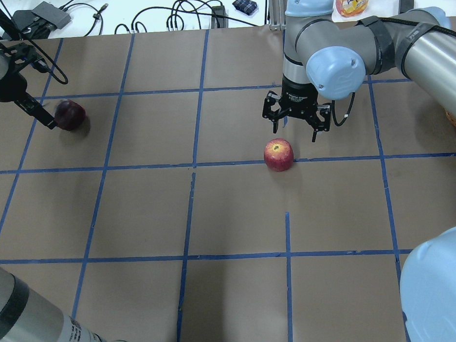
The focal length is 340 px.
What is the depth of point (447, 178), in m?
0.839
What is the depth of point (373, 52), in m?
0.492
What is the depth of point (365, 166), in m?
0.866
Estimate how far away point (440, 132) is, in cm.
89.9
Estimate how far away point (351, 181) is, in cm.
85.2
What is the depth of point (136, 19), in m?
1.207
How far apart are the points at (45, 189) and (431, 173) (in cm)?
99.8
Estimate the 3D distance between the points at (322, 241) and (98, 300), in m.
0.527
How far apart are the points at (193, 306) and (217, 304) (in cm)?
5.3
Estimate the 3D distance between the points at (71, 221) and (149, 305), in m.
0.301
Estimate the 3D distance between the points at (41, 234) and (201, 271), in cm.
41.7
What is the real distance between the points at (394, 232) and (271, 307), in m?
0.331
